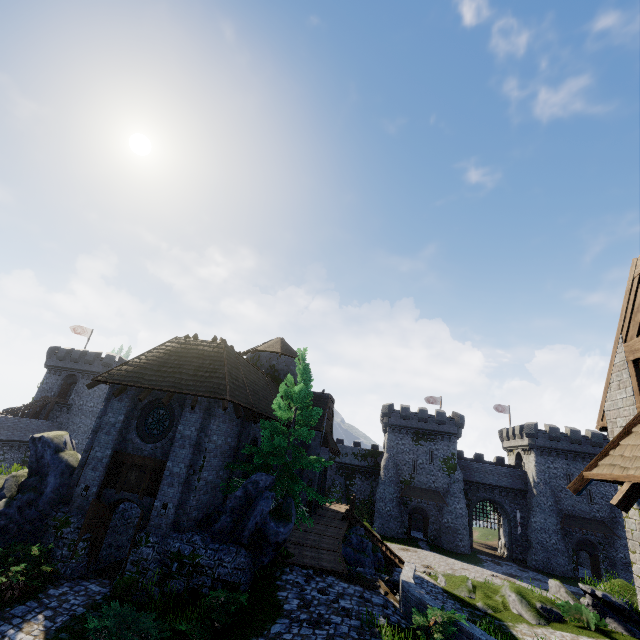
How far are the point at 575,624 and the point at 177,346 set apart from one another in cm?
2537

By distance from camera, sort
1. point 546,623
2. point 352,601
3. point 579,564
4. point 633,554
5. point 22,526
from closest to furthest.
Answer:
1. point 633,554
2. point 352,601
3. point 22,526
4. point 546,623
5. point 579,564

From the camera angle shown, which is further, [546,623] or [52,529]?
[546,623]

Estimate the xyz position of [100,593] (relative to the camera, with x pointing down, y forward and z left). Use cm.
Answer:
(993, 1162, 797)

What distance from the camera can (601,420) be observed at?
7.22m

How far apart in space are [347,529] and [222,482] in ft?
38.5

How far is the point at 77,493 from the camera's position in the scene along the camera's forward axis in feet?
45.0

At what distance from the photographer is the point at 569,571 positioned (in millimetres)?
38094

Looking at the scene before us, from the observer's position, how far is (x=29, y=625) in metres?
9.67

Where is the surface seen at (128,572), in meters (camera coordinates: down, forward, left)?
(9.41, 11.93, 7.14)

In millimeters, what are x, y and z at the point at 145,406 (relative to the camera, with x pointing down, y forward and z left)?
(4152, 15359, 8376)

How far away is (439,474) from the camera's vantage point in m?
44.8

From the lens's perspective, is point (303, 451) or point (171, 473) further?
point (303, 451)

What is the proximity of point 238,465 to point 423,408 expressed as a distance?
126 ft

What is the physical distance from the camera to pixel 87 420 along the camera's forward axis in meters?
44.7

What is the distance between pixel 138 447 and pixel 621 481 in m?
16.4

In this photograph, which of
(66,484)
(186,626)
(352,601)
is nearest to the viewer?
(186,626)

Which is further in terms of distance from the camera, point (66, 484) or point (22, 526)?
point (66, 484)

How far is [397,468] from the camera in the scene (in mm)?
45812

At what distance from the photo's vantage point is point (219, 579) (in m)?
11.4

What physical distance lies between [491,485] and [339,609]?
45346 millimetres

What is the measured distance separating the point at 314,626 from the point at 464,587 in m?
15.5

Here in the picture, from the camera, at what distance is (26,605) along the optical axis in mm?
10391
